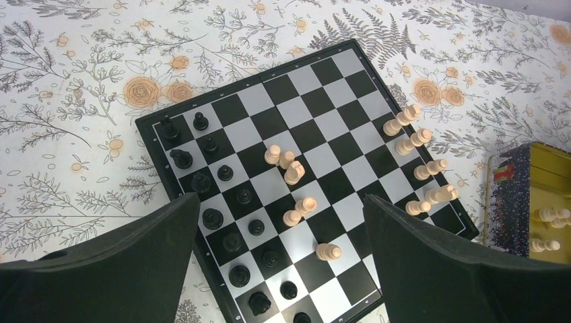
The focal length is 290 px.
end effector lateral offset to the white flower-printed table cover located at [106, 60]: 203 millimeters left
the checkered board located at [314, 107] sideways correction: 33 millimeters right
